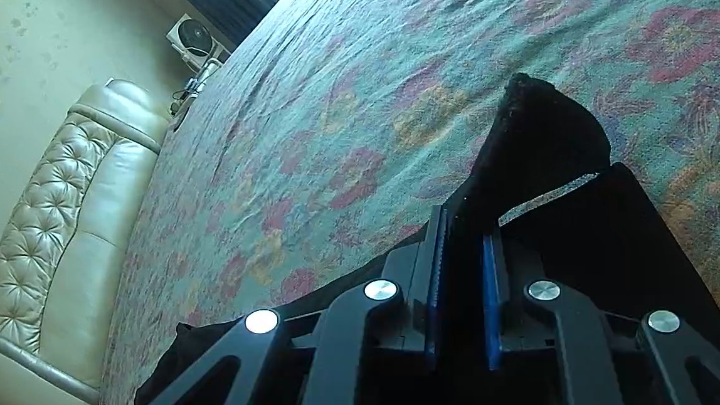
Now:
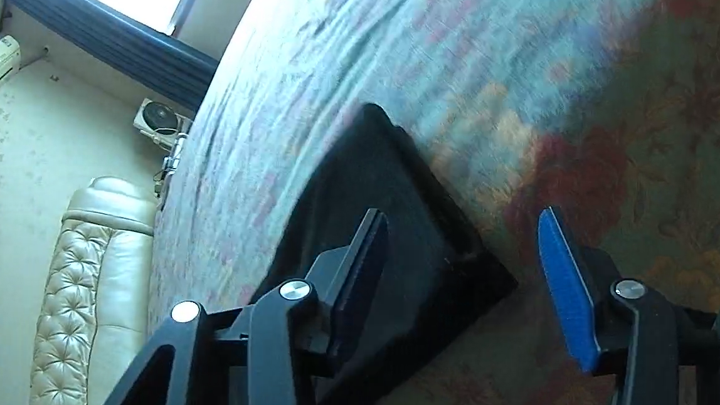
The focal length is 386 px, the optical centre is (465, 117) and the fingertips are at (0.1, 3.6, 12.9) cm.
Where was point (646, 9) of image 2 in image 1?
out of view
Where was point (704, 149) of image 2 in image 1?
out of view
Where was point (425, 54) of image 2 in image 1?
[650, 92]
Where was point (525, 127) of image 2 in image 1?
out of view
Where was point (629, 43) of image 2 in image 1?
out of view
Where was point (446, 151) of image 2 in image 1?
[684, 209]
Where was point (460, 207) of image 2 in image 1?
[698, 271]
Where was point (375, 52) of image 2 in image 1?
[562, 62]
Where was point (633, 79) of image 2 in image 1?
out of view
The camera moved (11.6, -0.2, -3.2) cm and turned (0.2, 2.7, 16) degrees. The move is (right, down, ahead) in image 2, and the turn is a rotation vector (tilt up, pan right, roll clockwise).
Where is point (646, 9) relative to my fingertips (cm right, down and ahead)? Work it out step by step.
Match in image 1: out of view, so can't triangulate
Depth ≈ 15.2 cm
Right of the camera ≈ 7.9 cm
Down from the camera ≈ -4.8 cm
Offset = (right, down, depth) - fingertips = (7.9, -4.8, 15.2) - (0.1, 3.6, 12.9) = (7.8, -8.4, 2.3) cm
Is that point where the fingertips would close? no
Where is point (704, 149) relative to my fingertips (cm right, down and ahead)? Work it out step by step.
Match in image 1: out of view, so can't triangulate
Depth ≈ 13.9 cm
Right of the camera ≈ 10.0 cm
Down from the camera ≈ 1.3 cm
Offset = (right, down, depth) - fingertips = (10.0, 1.3, 13.9) - (0.1, 3.6, 12.9) = (9.9, -2.3, 1.0) cm
Is that point where the fingertips would close? no
